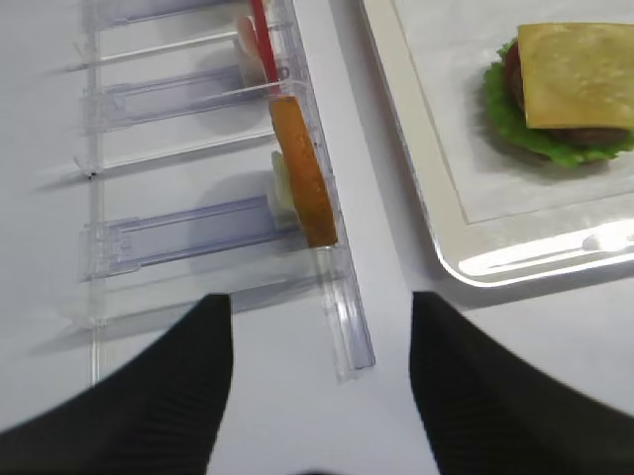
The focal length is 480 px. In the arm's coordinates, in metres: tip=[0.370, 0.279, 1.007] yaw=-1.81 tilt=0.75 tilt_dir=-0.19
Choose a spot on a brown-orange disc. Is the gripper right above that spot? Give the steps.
Brown-orange disc: at (305, 182)
Spot straight below the gripper: (330, 375)
Gap right in the image: about -0.011 m
Gap up in the image: about 0.093 m
Image right, in the arm's axes = (cos(yaw), sin(yaw)) = (cos(-1.81), sin(-1.81)) = (-0.237, -0.972)
Image up, in the arm's axes = (-sin(yaw), cos(yaw)) = (0.972, -0.237)
Move = gap right * image right + gap up * image up = -0.011 * (-0.237, -0.972) + 0.093 * (0.972, -0.237) = (0.093, -0.011) m
Goal = tip + move = (0.370, 0.279) + (0.093, -0.011) = (0.463, 0.268) m
Distance to move = sqrt(0.093^2 + (-0.011)^2) = 0.094 m
Lined up (within 0.02 m)? 0.094 >= 0.02, so no
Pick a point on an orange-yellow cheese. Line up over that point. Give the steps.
Orange-yellow cheese: at (580, 59)
Spot straight below the gripper: (330, 375)
Gap right in the image: about 0.172 m
Gap up in the image: about 0.201 m
Image right, in the arm's axes = (cos(yaw), sin(yaw)) = (cos(-1.81), sin(-1.81)) = (-0.237, -0.972)
Image up, in the arm's axes = (-sin(yaw), cos(yaw)) = (0.972, -0.237)
Move = gap right * image right + gap up * image up = 0.172 * (-0.237, -0.972) + 0.201 * (0.972, -0.237) = (0.155, -0.215) m
Goal = tip + move = (0.370, 0.279) + (0.155, -0.215) = (0.525, 0.064) m
Distance to move = sqrt(0.155^2 + (-0.215)^2) = 0.265 m
Lined up to begin with (within 0.02 m)? 0.265 >= 0.02, so no
